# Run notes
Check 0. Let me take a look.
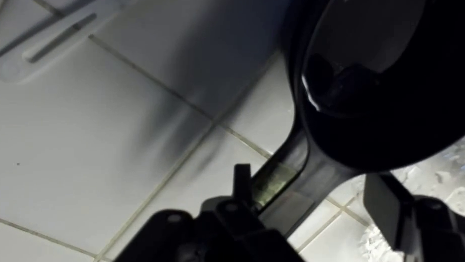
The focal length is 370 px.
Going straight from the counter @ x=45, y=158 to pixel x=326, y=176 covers 14 centimeters.
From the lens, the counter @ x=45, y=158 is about 18 centimeters away.
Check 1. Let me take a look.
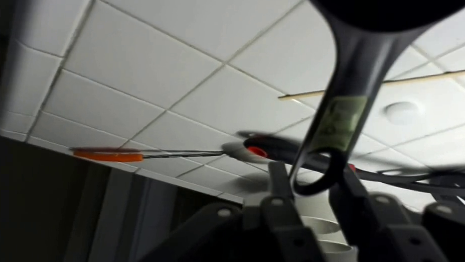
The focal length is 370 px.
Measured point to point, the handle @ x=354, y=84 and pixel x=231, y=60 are 20 centimeters apart.
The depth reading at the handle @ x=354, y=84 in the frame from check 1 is 12 centimeters.
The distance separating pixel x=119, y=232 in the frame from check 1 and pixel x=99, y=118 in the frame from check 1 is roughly 143 centimeters.
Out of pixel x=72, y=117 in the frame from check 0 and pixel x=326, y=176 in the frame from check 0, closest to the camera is pixel x=326, y=176 in the frame from check 0.
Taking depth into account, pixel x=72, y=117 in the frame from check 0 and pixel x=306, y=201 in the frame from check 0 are 12 centimeters apart.
